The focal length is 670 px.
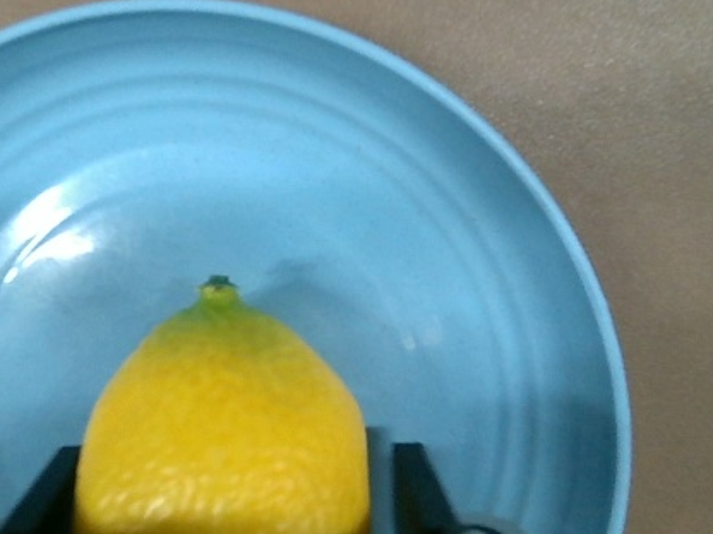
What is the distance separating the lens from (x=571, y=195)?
16.6cm

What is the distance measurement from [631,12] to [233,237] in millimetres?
108

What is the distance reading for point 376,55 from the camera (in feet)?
0.43

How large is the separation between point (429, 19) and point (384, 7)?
0.01m

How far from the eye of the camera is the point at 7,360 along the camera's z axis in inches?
6.25

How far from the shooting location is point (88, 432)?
0.12m

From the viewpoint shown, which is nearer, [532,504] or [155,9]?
[155,9]

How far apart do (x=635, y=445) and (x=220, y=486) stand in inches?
4.49

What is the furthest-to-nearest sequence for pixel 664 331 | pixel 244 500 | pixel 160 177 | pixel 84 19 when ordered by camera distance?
pixel 664 331, pixel 160 177, pixel 84 19, pixel 244 500

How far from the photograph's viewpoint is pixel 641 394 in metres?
0.17

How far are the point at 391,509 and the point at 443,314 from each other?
0.160 ft

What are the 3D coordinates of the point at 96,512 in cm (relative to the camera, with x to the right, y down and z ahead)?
(-4.4, 4.2, 11.2)

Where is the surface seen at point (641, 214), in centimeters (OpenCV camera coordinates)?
(6.9, -1.3, 16.7)

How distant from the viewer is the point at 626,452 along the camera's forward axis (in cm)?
14.7

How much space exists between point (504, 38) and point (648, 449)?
108mm

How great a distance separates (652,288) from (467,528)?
0.08 m

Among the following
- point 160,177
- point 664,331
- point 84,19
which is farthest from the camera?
point 664,331

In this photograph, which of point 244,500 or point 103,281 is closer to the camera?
point 244,500

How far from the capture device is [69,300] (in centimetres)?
15.8

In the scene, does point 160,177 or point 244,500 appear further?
point 160,177

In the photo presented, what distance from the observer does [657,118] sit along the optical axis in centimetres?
16.4

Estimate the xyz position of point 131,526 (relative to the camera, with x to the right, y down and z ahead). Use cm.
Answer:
(-3.7, 4.3, 10.8)

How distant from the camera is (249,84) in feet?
0.47
